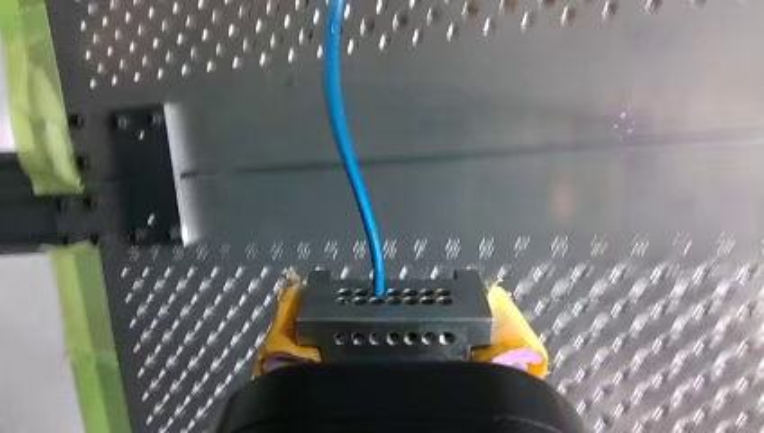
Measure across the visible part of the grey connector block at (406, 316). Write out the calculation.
Physical size ≈ 3.9 cm
Edge pixels: (296, 316), (491, 316)
Apparent size = 491 − 296 = 195 px
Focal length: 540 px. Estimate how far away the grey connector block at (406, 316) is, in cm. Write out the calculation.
Distance from the camera = focal length × physical size ÷ apparent size = 540 × 3.9 ÷ 195 = 10.8 cm
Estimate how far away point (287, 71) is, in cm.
33.6
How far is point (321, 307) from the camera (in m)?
0.114
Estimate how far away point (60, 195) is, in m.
0.413
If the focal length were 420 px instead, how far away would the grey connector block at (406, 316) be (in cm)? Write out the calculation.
Distance from the camera = focal length × physical size ÷ apparent size = 420 × 3.9 ÷ 195 = 8.4 cm
